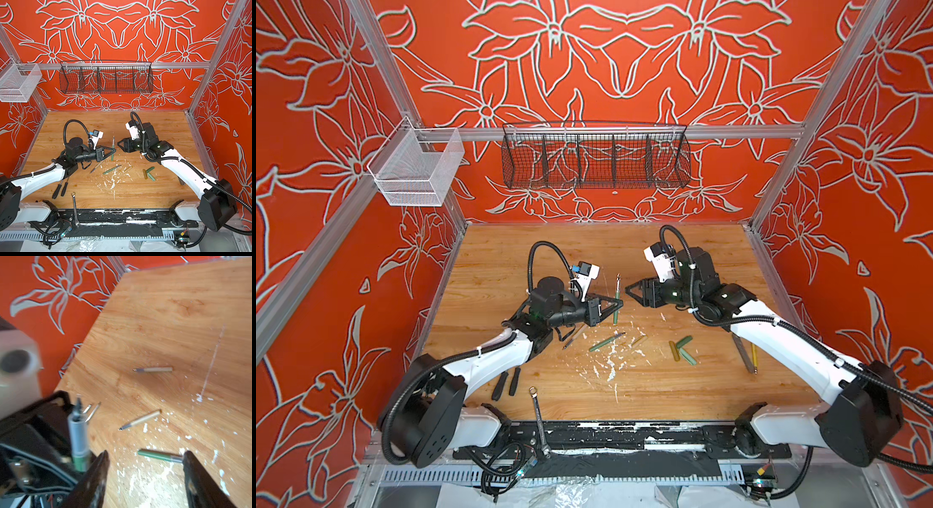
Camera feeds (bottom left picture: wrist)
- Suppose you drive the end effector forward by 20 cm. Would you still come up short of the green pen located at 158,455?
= no
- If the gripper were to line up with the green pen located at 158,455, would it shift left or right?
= right
